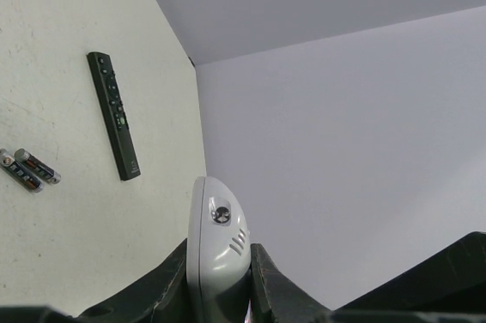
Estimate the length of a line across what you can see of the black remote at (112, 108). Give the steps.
Physical size ~ 14.9 cm
Endpoints: (97, 52), (131, 178)
Size in pixels = sqrt((131 - 97)**2 + (178 - 52)**2) = 131 px
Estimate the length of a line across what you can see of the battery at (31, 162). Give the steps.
Physical size ~ 4.1 cm
Endpoints: (16, 151), (58, 182)
Size in pixels = sqrt((58 - 16)**2 + (182 - 151)**2) = 52 px
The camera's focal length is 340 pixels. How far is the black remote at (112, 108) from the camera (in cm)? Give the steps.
Depth = focal length * physical size / size in pixels = 340 * 14.9 / 131 = 38.7 cm
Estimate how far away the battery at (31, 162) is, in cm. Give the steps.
Depth = focal length * physical size / size in pixels = 340 * 4.1 / 52 = 26.8 cm
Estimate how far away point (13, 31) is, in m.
0.274
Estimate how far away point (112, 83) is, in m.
0.400
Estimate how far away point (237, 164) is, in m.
0.890
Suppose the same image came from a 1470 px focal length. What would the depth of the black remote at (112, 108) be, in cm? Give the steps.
Depth = focal length * physical size / size in pixels = 1470 * 14.9 / 131 = 167.2 cm
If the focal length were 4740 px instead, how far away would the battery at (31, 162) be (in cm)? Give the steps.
Depth = focal length * physical size / size in pixels = 4740 * 4.1 / 52 = 373.7 cm
